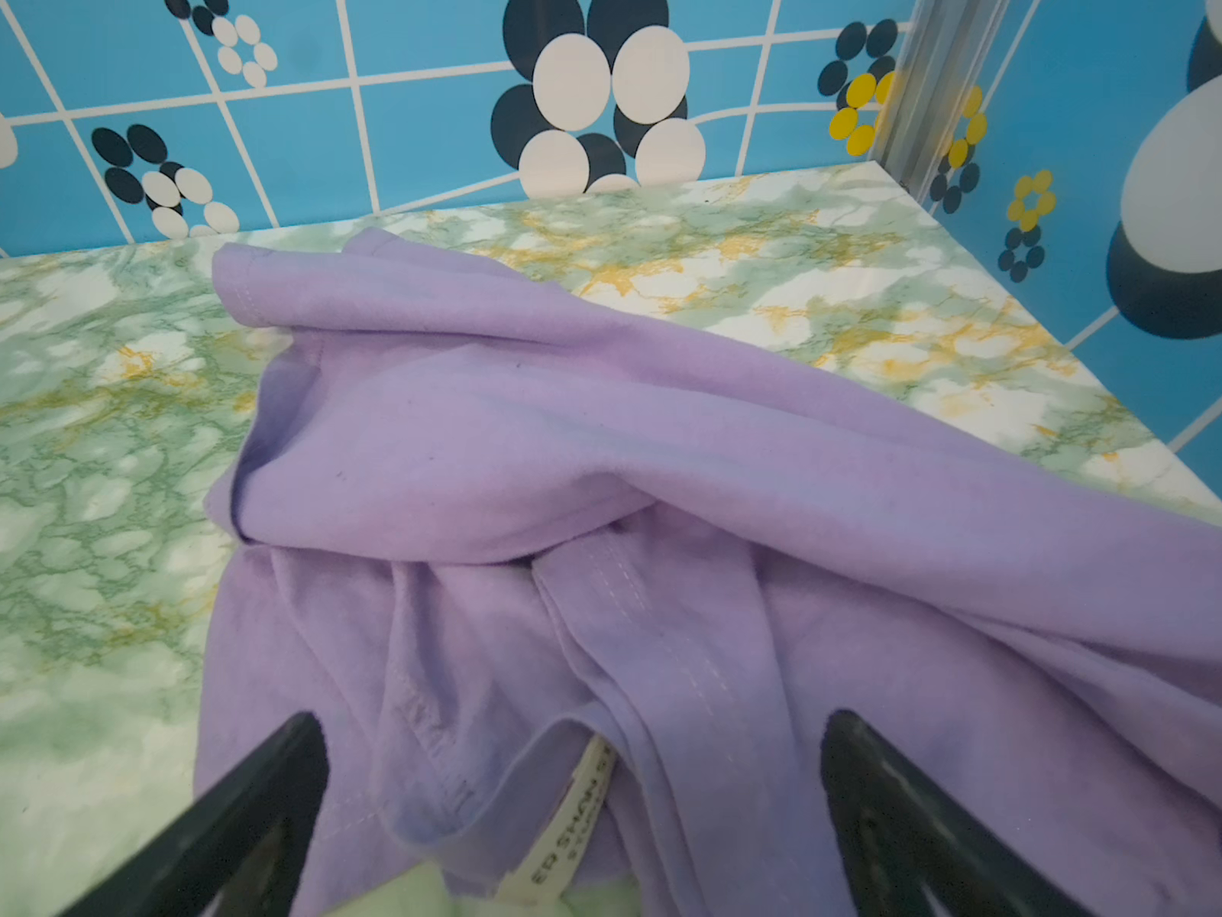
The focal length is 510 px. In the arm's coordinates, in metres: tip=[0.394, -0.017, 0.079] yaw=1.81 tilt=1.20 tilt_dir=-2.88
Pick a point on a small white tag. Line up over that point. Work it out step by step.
Small white tag: at (578, 826)
Spot straight below the gripper: (569, 764)
Offset right in the picture ≈ 0.002 m
Offset up in the picture ≈ -0.010 m
Picture right, in the arm's axes = (cos(yaw), sin(yaw)) = (cos(1.81), sin(1.81)) = (-0.237, 0.972)
Picture up, in the arm's axes = (-sin(yaw), cos(yaw)) = (-0.972, -0.237)
Move = offset right * picture right + offset up * picture up = 0.002 * (-0.237, 0.972) + (-0.010) * (-0.972, -0.237) = (0.009, 0.004) m
Target = tip + move = (0.394, -0.017) + (0.009, 0.004) = (0.403, -0.013) m
Distance to move = sqrt(0.009^2 + 0.004^2) = 0.010 m
Lined up before moving (within 0.02 m)? 0.010 < 0.02, so yes
